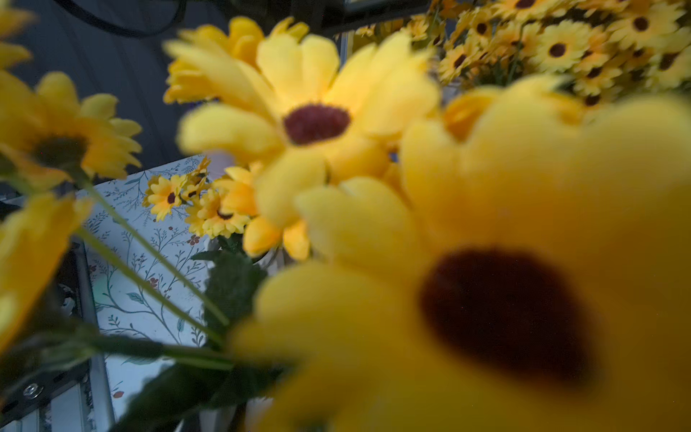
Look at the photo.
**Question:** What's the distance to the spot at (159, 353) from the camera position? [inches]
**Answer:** 2.5 inches

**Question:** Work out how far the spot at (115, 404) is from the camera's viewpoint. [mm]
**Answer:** 235 millimeters

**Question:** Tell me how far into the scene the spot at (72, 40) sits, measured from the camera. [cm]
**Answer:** 41.8 centimeters

